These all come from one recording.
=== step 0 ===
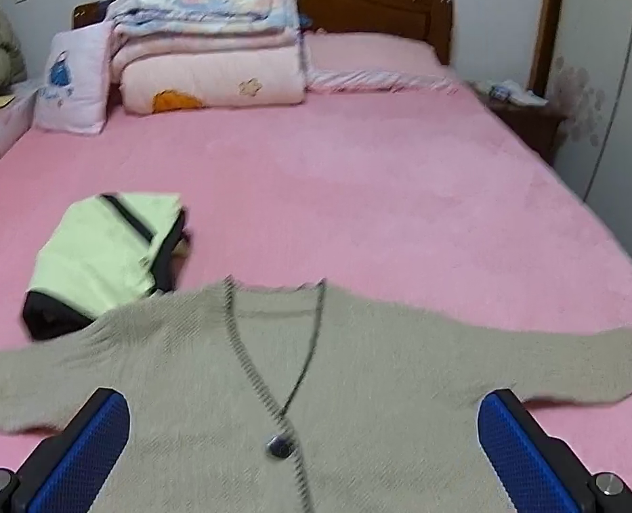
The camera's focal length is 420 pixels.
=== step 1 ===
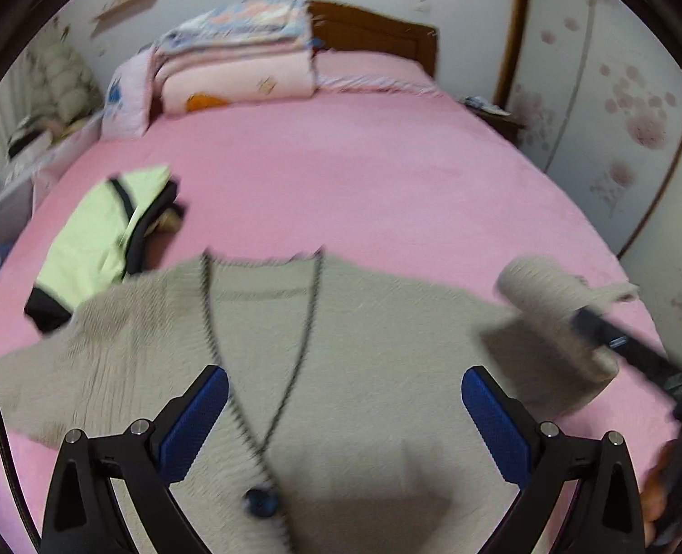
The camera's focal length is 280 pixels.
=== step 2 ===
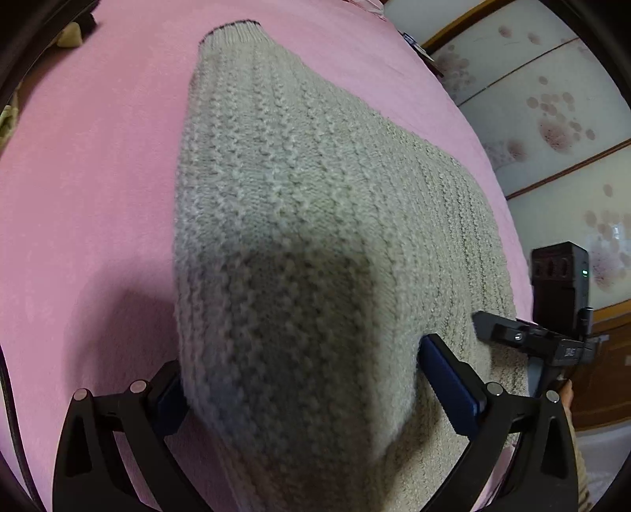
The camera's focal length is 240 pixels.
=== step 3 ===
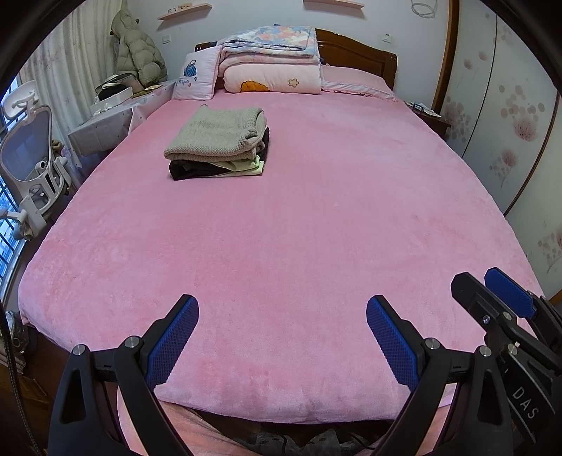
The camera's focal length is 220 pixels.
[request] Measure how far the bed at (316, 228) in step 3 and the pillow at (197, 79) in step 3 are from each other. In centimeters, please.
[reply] 128 centimetres
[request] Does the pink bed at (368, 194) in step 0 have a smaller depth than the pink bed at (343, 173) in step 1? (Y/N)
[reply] N
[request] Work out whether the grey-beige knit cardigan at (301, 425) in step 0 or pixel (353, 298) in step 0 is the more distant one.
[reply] Pixel (353, 298) in step 0
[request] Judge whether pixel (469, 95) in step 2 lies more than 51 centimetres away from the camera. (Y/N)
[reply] Y
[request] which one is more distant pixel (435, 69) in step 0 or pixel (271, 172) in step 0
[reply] Pixel (435, 69) in step 0
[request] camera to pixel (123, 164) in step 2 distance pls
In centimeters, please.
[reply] 8 centimetres
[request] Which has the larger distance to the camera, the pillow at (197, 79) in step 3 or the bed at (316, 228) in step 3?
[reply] The pillow
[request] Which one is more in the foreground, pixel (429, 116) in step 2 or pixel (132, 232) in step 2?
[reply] Pixel (132, 232) in step 2
